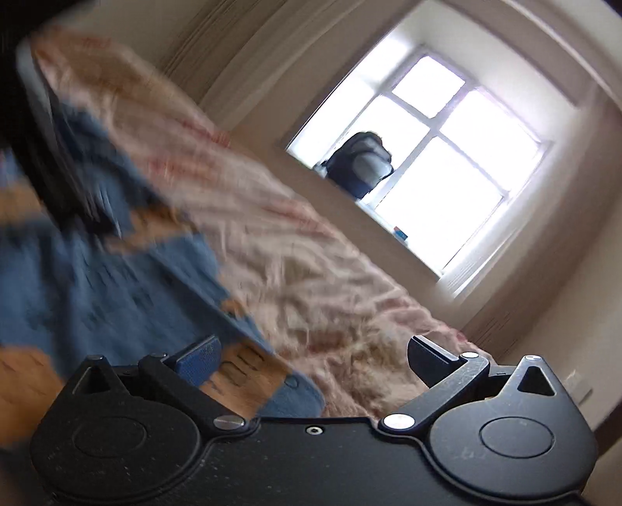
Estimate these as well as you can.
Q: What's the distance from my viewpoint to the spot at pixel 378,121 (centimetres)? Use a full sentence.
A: From the lens, the spot at pixel 378,121 is about 215.9 centimetres away.
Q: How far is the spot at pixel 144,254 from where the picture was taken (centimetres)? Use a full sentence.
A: The spot at pixel 144,254 has a depth from the camera of 17.1 centimetres.
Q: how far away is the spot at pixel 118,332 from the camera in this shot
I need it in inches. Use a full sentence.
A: The depth of the spot at pixel 118,332 is 4.7 inches.
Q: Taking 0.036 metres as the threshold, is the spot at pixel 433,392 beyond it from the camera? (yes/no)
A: Yes
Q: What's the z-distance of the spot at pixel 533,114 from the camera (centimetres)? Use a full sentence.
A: In camera coordinates, the spot at pixel 533,114 has a depth of 168.7 centimetres.
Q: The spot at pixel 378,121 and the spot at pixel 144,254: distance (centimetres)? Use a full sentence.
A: In the real scene, the spot at pixel 378,121 and the spot at pixel 144,254 are separated by 242.0 centimetres, point to point.
